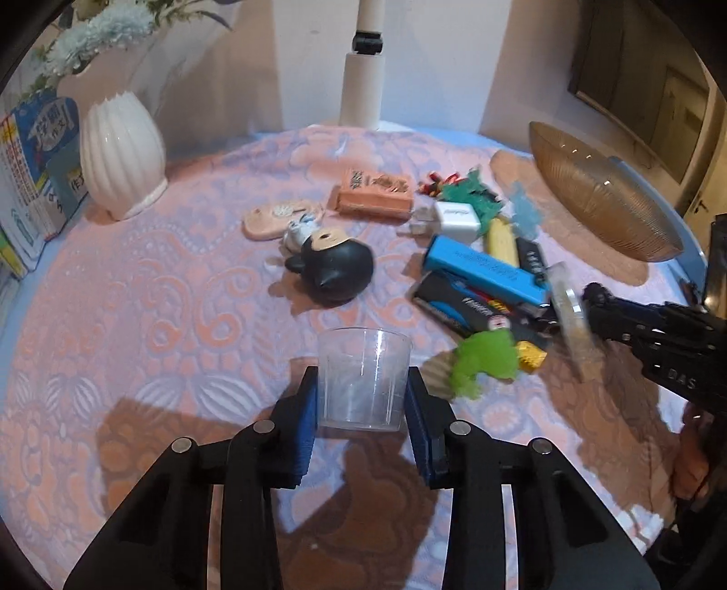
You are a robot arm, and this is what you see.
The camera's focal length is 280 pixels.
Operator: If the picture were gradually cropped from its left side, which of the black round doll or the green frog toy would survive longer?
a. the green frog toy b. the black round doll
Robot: a
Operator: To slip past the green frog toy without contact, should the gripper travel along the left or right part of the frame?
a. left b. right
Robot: a
